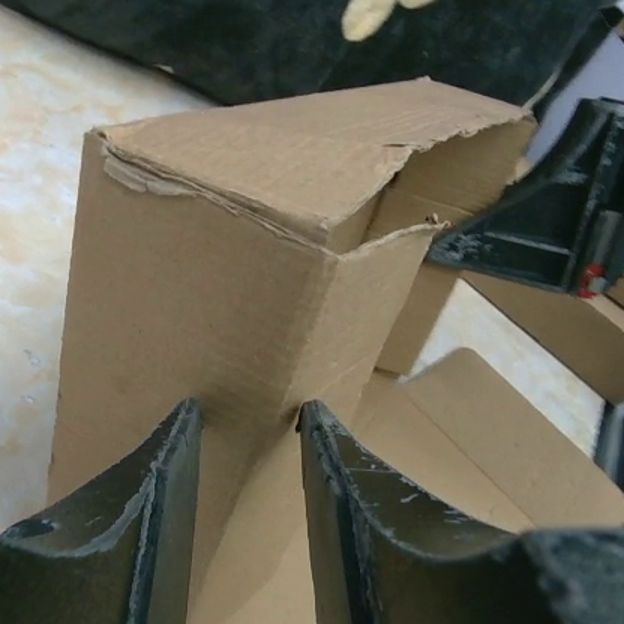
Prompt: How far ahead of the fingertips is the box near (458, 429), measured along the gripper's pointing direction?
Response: 5.1 in more.

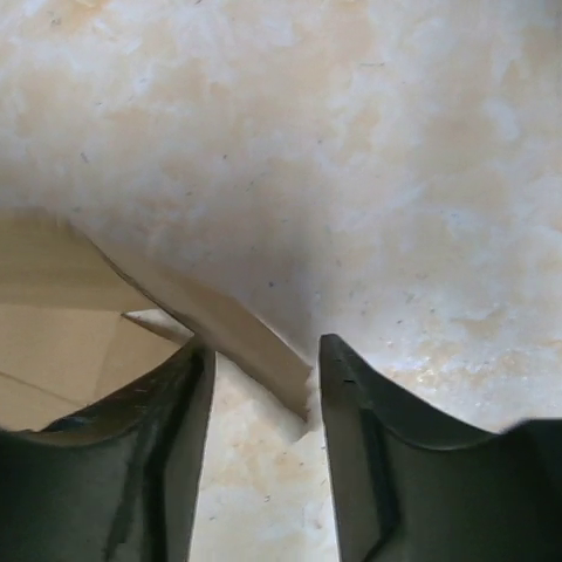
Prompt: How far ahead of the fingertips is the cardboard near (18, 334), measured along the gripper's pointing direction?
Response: 2.7 in more.

